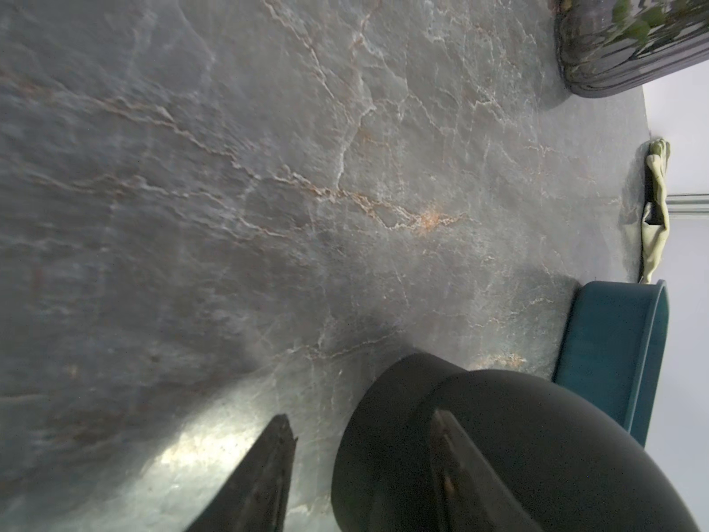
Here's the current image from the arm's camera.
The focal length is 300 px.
> My fingers vs the dark vase at [625, 41]: how far apart, left to right? Report lengths in millimeters.
194 right
> How far ahead of your fingertips is the dark vase at [625, 41], counting only the way the gripper faces? Report lengths in millimeters. Digits only.
196
